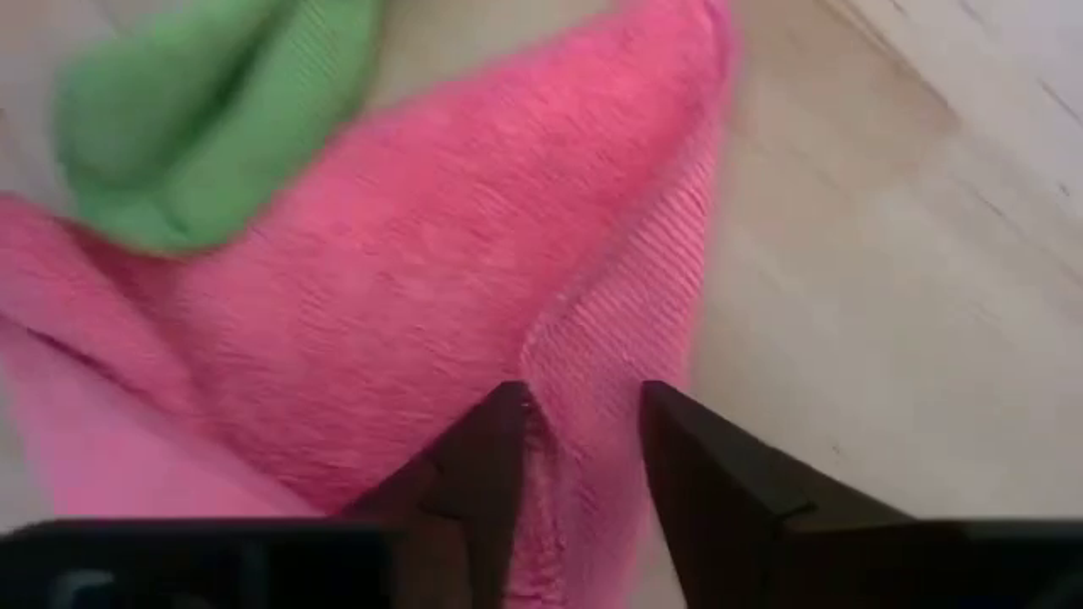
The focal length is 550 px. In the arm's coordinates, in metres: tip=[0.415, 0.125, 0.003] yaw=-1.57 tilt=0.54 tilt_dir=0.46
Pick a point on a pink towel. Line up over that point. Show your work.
Pink towel: pixel (584, 425)
Going straight down, the gripper lands at: (595, 399)
Gap right in the image: about -0.002 m
Gap up in the image: about -0.005 m
Image right, in the arm's axes = (cos(yaw), sin(yaw)) = (cos(-1.57), sin(-1.57)) = (0.001, -1.000)
Image up, in the arm's axes = (-sin(yaw), cos(yaw)) = (1.000, 0.001)
Move = gap right * image right + gap up * image up = -0.002 * (0.001, -1.000) + (-0.005) * (1.000, 0.001) = (-0.005, 0.002) m
Target = tip + move = (0.415, 0.125) + (-0.005, 0.002) = (0.410, 0.127) m
Distance to move = sqrt((-0.005)^2 + 0.002^2) = 0.005 m
Lined up before the move (within 0.02 m)? 0.005 < 0.02, so yes
